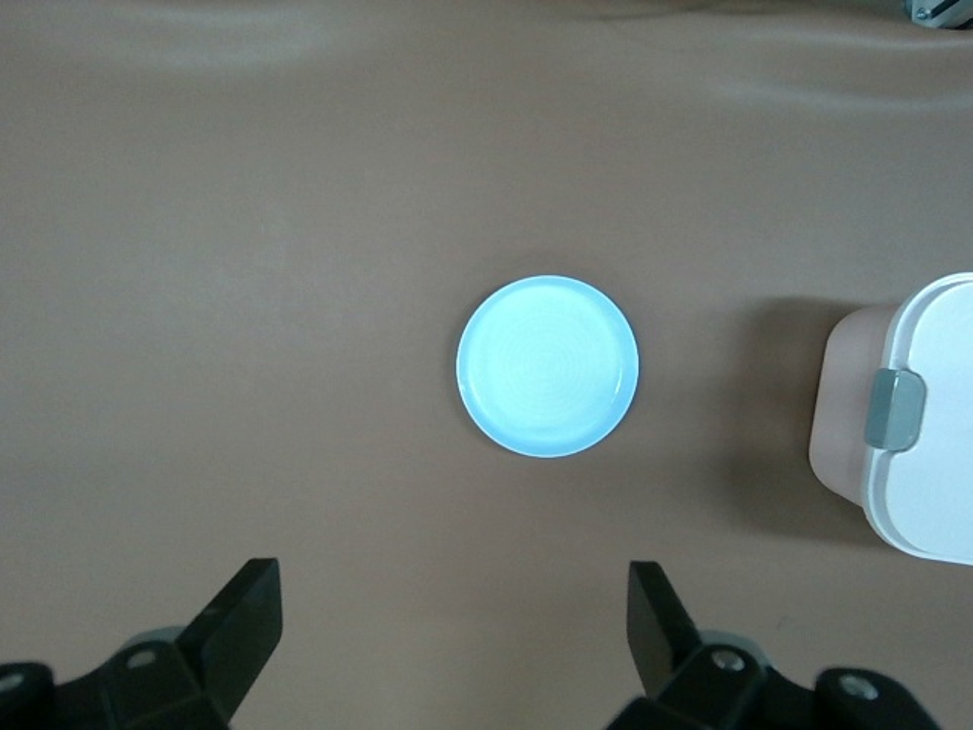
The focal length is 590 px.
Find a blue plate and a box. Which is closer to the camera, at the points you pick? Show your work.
Blue plate: pixel (549, 365), depth ~ 61.7 cm
Box: pixel (922, 455), depth ~ 47.6 cm
Depths: 47.6 < 61.7
Closer to the camera: box
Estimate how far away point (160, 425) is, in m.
0.618
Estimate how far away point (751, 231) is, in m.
0.615
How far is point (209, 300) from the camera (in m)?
0.610
